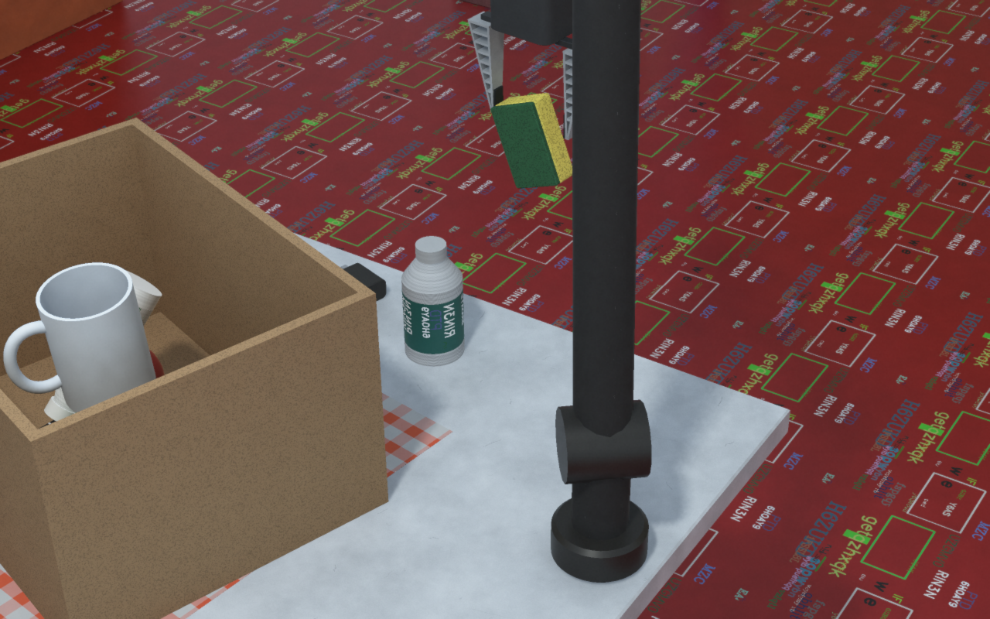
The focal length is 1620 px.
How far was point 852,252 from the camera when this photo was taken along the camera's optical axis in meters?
2.929

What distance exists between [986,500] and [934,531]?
11.3 centimetres

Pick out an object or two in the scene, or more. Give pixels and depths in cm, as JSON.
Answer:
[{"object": "bottle", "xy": [432, 306], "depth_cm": 155.9}]

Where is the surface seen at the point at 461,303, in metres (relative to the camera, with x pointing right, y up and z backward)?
(-0.033, 0.006, -1.581)

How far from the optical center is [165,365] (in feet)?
5.248

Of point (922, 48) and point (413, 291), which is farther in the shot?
point (922, 48)

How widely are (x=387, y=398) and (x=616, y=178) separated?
46.2 cm

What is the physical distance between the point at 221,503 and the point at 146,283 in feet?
0.832

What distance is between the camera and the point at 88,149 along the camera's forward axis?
1.538 metres

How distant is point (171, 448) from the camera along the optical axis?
124.2cm

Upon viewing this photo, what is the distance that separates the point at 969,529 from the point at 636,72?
138.3 cm

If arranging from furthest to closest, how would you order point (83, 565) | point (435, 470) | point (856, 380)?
point (856, 380), point (435, 470), point (83, 565)

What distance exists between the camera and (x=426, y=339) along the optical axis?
158.1cm

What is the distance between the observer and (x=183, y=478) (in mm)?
1264

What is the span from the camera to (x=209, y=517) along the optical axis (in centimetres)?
130.0

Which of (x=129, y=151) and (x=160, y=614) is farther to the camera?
(x=129, y=151)

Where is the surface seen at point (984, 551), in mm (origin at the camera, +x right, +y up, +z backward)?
(686, -339, -2275)

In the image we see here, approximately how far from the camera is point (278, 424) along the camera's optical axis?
4.275 feet
